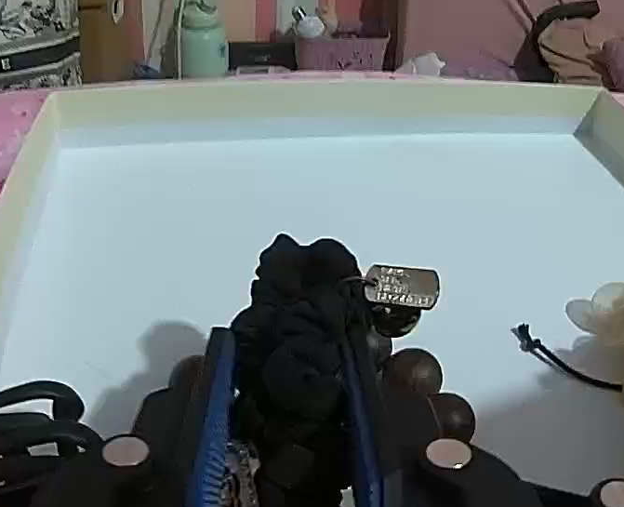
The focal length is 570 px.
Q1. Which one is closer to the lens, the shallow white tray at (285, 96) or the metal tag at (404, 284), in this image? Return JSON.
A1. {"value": "metal tag"}

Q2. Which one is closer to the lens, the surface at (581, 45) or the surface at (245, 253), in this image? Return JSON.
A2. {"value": "surface at (245, 253)"}

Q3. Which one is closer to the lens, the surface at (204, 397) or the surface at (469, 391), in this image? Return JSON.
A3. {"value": "surface at (204, 397)"}

